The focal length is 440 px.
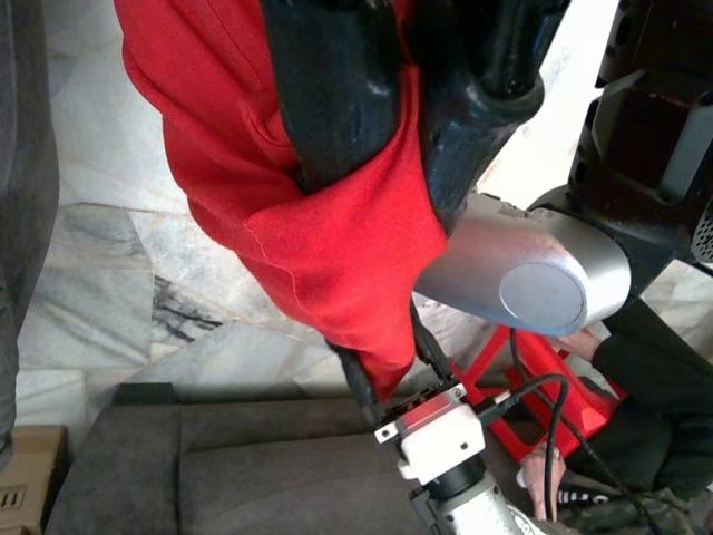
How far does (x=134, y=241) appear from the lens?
884 mm

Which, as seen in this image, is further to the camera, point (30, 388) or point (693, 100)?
point (30, 388)

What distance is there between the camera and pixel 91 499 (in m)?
0.83

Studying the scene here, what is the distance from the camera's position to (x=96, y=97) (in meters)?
0.74

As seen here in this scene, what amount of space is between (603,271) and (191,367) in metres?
1.04

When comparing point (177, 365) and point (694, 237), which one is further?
point (177, 365)

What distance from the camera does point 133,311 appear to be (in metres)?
0.96

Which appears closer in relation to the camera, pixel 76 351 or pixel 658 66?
pixel 658 66

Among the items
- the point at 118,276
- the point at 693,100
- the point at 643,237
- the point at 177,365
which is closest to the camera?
the point at 693,100

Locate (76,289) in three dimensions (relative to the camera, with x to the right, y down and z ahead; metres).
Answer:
(-0.586, 0.049, 0.902)

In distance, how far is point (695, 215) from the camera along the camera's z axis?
0.705ft

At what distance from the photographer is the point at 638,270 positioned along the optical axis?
0.28 m

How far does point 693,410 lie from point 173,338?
3.911 ft

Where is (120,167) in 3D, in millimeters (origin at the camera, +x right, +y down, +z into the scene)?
(-440, -181, 804)

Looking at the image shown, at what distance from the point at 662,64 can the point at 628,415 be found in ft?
3.50

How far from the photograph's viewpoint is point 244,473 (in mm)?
929

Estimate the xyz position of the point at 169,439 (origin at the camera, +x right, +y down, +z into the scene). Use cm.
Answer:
(-41.9, 38.5, 96.6)

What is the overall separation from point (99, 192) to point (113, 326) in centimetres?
31.9

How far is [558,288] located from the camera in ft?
0.92

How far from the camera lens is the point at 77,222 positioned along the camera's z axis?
83.4 cm

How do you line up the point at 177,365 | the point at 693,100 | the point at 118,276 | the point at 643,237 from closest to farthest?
the point at 693,100 < the point at 643,237 < the point at 118,276 < the point at 177,365

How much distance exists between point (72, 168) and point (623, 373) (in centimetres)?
127.2

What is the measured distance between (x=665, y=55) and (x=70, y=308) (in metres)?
1.06
